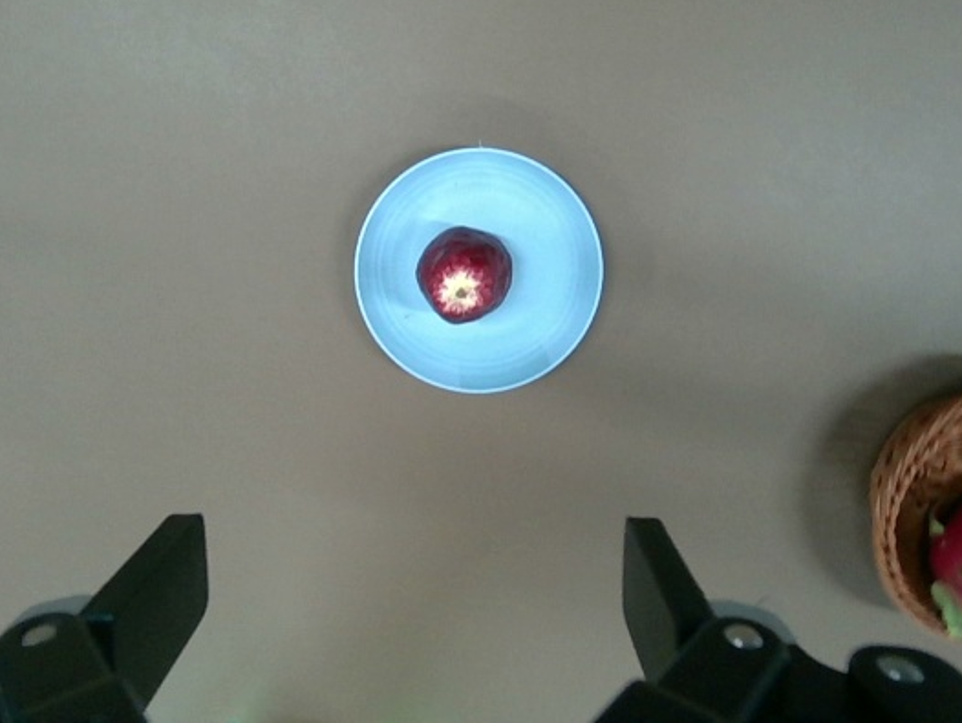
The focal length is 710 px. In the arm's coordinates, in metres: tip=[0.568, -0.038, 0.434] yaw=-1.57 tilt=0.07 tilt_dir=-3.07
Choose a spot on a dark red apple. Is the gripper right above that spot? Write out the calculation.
Dark red apple: pixel (463, 269)
Where the gripper would land: (443, 298)
Gap right in the picture ≈ 0.015 m
Gap up in the picture ≈ 0.020 m
Picture right, in the arm's axes = (cos(yaw), sin(yaw)) = (cos(-1.57), sin(-1.57)) = (0.001, -1.000)
Picture up, in the arm's axes = (-sin(yaw), cos(yaw)) = (1.000, 0.001)
Move = gap right × picture right + gap up × picture up = 0.015 × (0.001, -1.000) + 0.020 × (1.000, 0.001) = (0.020, -0.015) m
Target = tip + move = (0.568, -0.038) + (0.020, -0.015) = (0.588, -0.053) m
Distance to move = √(0.020² + (-0.015)²) = 0.025 m
Lined up (within 0.02 m)? 0.025 ≥ 0.02, so no
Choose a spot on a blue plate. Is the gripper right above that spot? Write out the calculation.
Blue plate: pixel (500, 193)
Where the gripper would land: (443, 298)
Gap right in the picture ≈ 0.047 m
Gap up in the picture ≈ 0.073 m
Picture right, in the arm's axes = (cos(yaw), sin(yaw)) = (cos(-1.57), sin(-1.57)) = (0.001, -1.000)
Picture up, in the arm's axes = (-sin(yaw), cos(yaw)) = (1.000, 0.001)
Move = gap right × picture right + gap up × picture up = 0.047 × (0.001, -1.000) + 0.073 × (1.000, 0.001) = (0.073, -0.047) m
Target = tip + move = (0.568, -0.038) + (0.073, -0.047) = (0.641, -0.085) m
Distance to move = √(0.073² + (-0.047)²) = 0.087 m
Lined up (within 0.02 m)? 0.087 ≥ 0.02, so no
